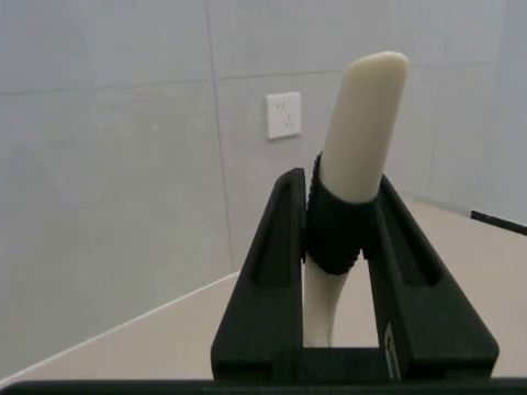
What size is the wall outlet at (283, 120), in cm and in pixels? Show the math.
True size ≈ 8.5 cm
Opposite edges: (282, 94), (284, 135)
Size in pixels = √((284 − 282)² + (135 − 94)²) = 41 px
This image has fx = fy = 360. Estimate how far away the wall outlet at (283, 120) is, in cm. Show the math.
Distance = focal length × true size ÷ size in pixels = 360 × 8.5 ÷ 41 = 74.6 cm
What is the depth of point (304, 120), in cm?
79.1
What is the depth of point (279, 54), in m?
0.693
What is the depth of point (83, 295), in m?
0.557
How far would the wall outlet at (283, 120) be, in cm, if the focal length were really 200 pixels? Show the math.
Distance = focal length × true size ÷ size in pixels = 200 × 8.5 ÷ 41 = 41.5 cm
